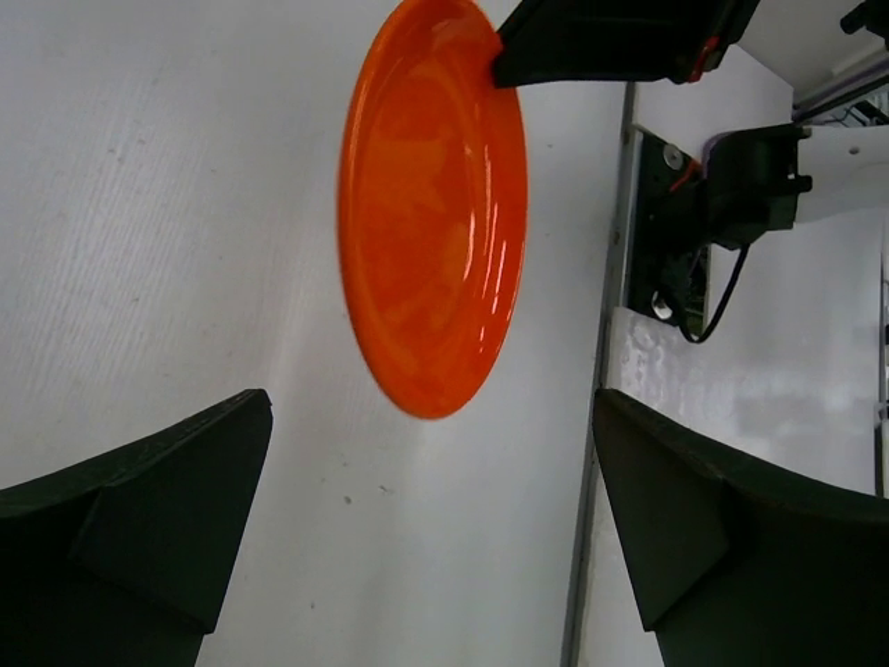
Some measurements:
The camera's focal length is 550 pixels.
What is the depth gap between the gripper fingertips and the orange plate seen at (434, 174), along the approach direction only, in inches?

3.8 in

